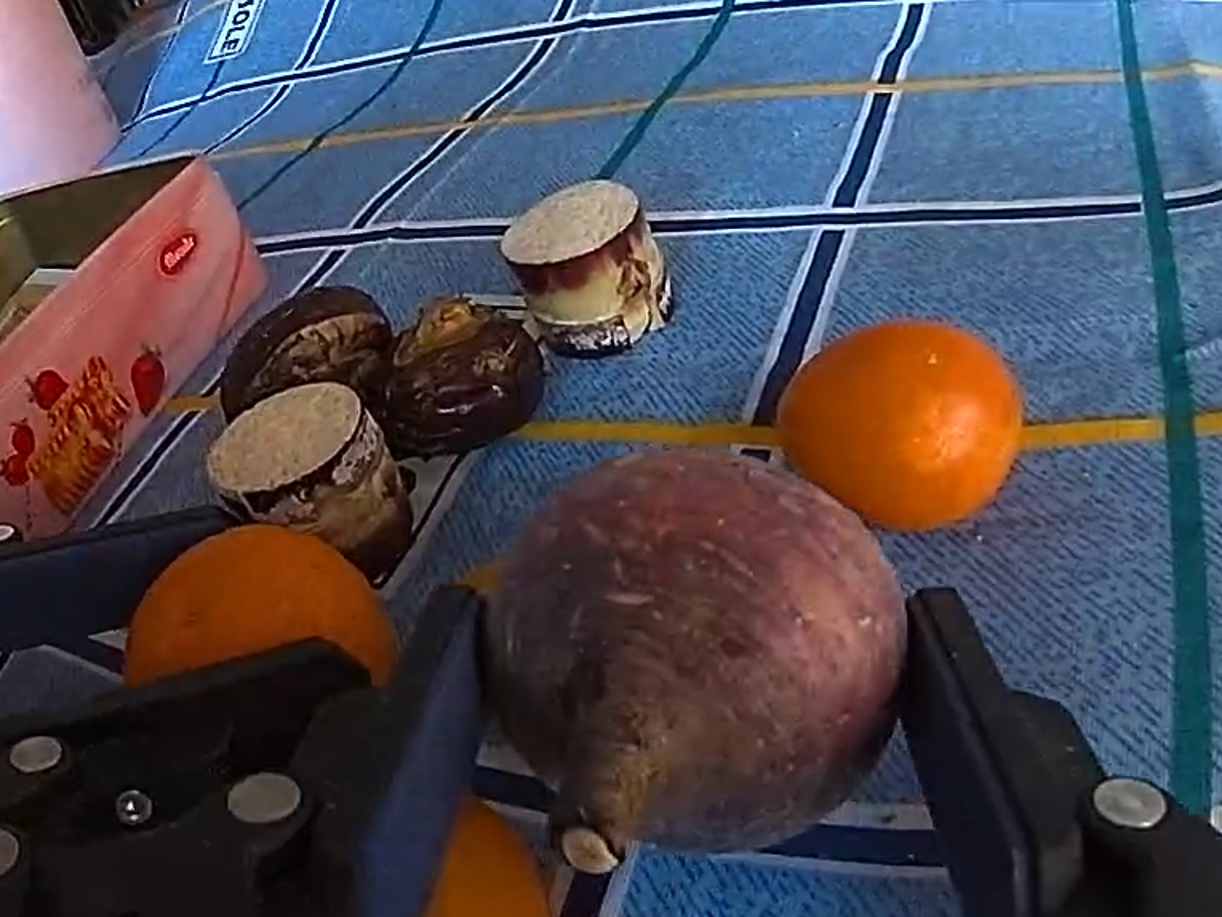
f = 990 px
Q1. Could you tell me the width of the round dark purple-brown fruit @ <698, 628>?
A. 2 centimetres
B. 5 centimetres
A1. B.

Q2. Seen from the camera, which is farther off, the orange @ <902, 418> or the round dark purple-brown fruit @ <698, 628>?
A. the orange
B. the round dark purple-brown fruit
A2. A.

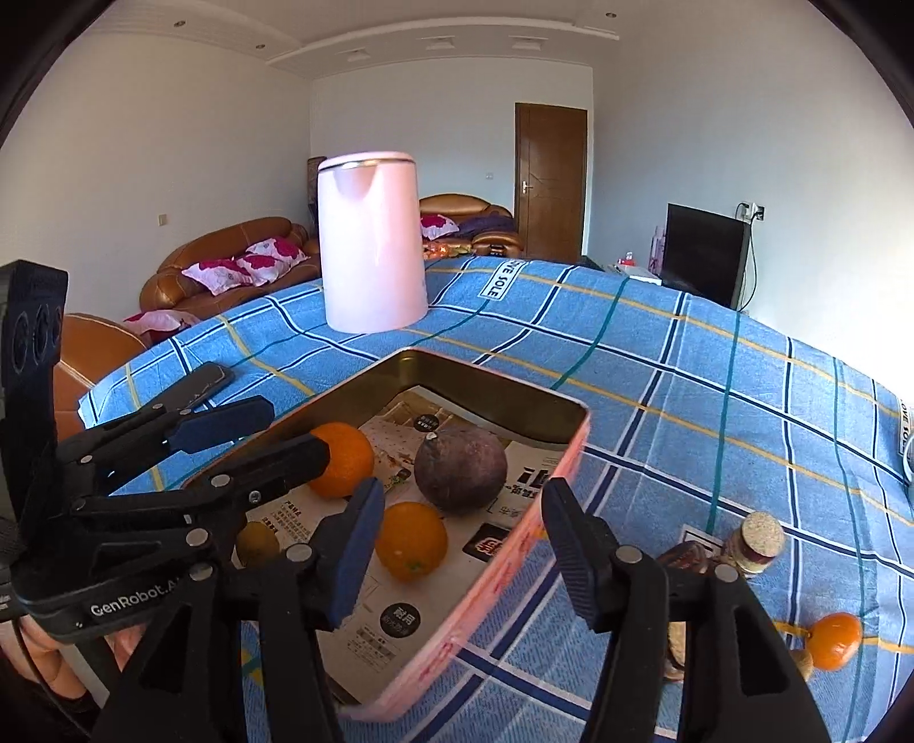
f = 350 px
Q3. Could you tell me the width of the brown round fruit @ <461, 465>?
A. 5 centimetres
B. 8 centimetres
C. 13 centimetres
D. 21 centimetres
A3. A.

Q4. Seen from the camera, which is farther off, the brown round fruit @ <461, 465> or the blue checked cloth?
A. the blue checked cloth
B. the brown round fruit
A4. A.

